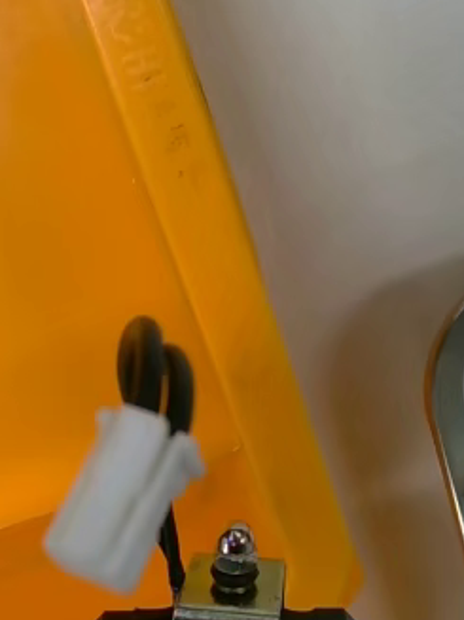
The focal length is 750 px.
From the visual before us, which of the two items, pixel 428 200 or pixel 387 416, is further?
pixel 387 416

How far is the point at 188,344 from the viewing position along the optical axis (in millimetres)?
233

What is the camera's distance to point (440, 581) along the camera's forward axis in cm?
27.2

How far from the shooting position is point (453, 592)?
10.80 inches

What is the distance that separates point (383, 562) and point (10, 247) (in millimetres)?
168

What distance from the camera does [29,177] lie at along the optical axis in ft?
0.697

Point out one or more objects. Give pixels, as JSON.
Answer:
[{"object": "white connector", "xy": [127, 497]}]

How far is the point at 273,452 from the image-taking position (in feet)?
0.566

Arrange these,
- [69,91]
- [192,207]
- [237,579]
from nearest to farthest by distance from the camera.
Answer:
[237,579], [192,207], [69,91]

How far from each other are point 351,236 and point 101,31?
111 millimetres

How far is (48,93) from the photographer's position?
205 millimetres

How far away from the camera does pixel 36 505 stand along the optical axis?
0.248 metres

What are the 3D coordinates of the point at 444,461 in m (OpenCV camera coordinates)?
(0.062, 0.044, 0.220)

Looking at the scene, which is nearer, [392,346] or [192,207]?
[192,207]

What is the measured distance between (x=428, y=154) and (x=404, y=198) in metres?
0.015

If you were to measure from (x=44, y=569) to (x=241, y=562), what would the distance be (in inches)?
5.60

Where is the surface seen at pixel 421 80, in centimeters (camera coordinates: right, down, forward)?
(5.5, -6.7, 21.4)

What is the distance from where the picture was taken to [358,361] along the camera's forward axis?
0.792 feet
